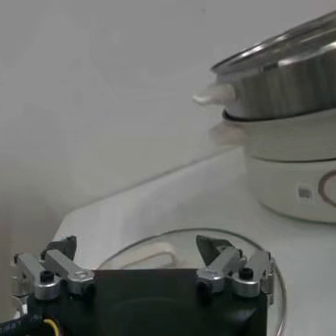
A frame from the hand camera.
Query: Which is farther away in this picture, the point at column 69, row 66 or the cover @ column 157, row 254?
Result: point at column 69, row 66
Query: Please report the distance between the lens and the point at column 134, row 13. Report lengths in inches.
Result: 26.3
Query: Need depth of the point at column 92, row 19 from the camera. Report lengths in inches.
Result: 26.1
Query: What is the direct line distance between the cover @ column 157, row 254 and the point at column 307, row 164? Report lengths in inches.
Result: 7.7
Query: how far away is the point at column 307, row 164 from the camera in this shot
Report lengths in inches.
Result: 14.5
